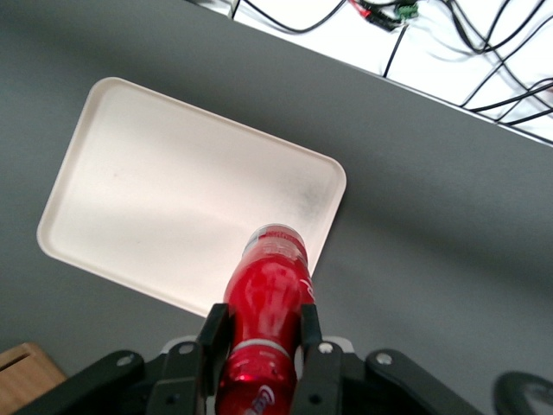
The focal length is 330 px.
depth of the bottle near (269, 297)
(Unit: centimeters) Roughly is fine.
I'd say 15 centimeters.
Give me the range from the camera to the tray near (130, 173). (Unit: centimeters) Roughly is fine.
I'd estimate 47 centimeters.
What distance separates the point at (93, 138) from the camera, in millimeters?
Looks like 474 millimeters.
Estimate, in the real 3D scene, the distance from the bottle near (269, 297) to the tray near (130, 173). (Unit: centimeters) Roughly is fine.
Somewhere around 40 centimeters.
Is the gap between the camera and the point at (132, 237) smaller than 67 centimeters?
yep
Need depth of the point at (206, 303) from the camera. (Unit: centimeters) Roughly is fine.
It's roughly 47 centimeters from the lens.
